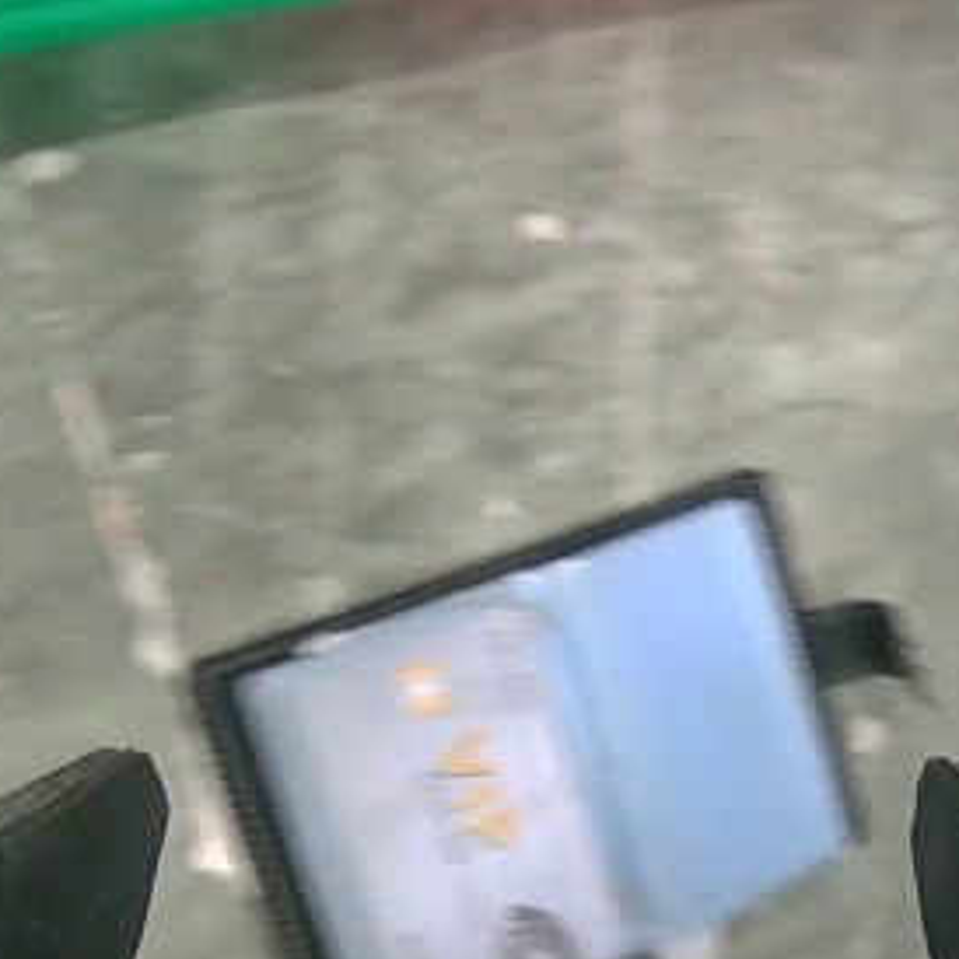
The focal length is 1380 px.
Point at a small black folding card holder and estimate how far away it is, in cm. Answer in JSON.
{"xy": [516, 771], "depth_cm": 30.5}
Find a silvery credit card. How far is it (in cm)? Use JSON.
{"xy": [439, 750], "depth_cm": 29.5}
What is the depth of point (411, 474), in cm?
30.7
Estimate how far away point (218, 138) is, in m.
0.29
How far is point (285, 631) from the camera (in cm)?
29.1
